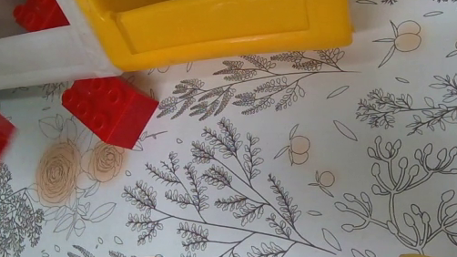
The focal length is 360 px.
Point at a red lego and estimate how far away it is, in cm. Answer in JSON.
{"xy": [108, 106], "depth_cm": 19.2}
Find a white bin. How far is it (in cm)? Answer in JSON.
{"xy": [20, 57], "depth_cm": 19.8}
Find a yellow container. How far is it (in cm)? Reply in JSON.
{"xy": [149, 36], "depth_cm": 16.3}
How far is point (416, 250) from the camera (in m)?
0.138
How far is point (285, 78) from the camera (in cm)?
17.6
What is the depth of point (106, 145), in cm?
21.3
